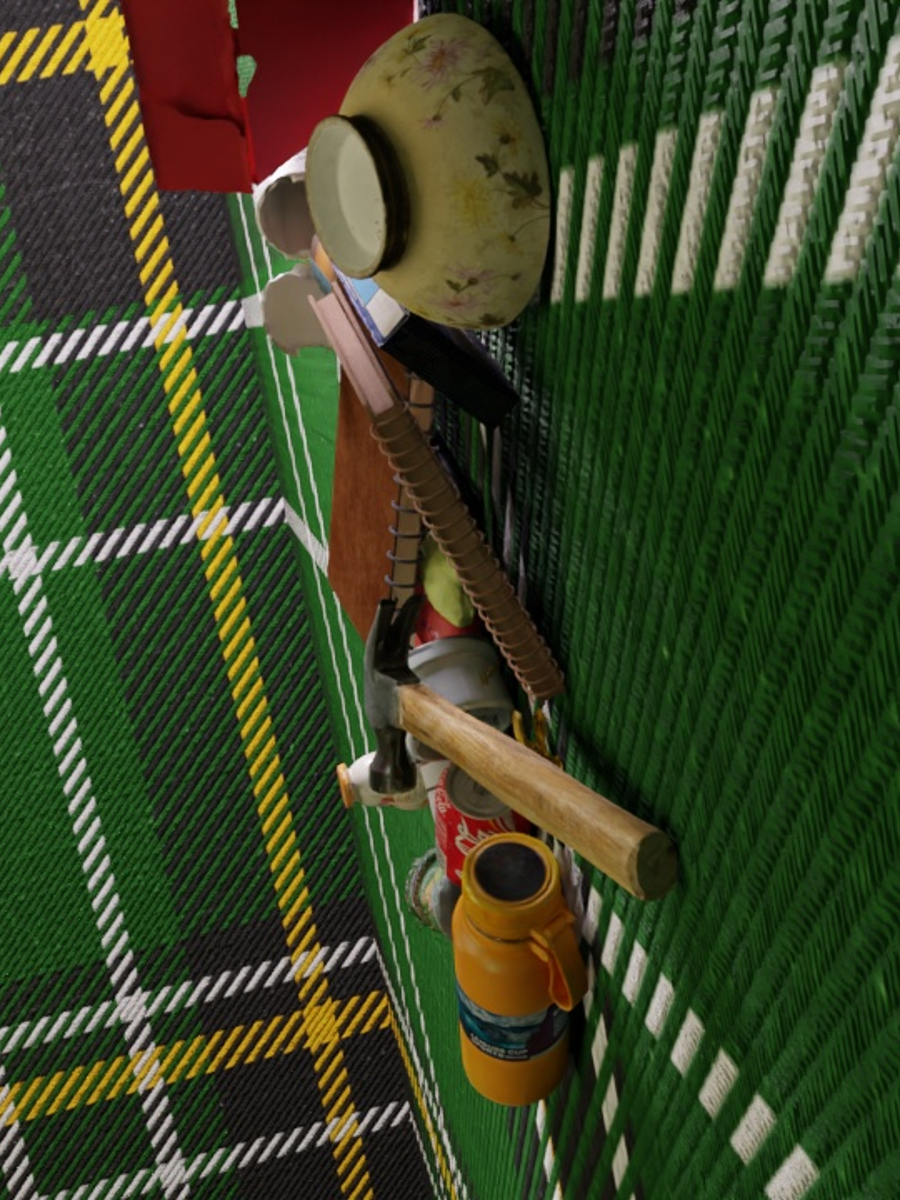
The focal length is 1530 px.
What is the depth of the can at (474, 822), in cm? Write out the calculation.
Opposite edges: (447, 768), (456, 887)
True size across the line of sight ≈ 8.0 cm
Apparent size = sqrt((456 - 447)^2 + (887 - 768)^2) = 119 px
Distance from the camera = focal length * true size / apparent size = 1530 * 8.0 / 119 = 102.9 cm
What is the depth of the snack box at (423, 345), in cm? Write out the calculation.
Opposite edges: (349, 285), (512, 411)
True size across the line of sight ≈ 11.1 cm
Apparent size = sqrt((512 - 349)^2 + (411 - 285)^2) = 206 px
Distance from the camera = focal length * true size / apparent size = 1530 * 11.1 / 206 = 82.4 cm
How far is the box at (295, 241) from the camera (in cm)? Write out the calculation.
Opposite edges: (290, 158), (295, 353)
True size across the line of sight ≈ 14.2 cm
Apparent size = sqrt((295 - 290)^2 + (353 - 158)^2) = 195 px
Distance from the camera = focal length * true size / apparent size = 1530 * 14.2 / 195 = 111.4 cm
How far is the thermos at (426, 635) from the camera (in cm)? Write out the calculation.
Opposite edges: (427, 542), (431, 790)
True size across the line of sight ≈ 18.8 cm
Apparent size = sqrt((431 - 427)^2 + (790 - 542)^2) = 248 px
Distance from the camera = focal length * true size / apparent size = 1530 * 18.8 / 248 = 116.0 cm
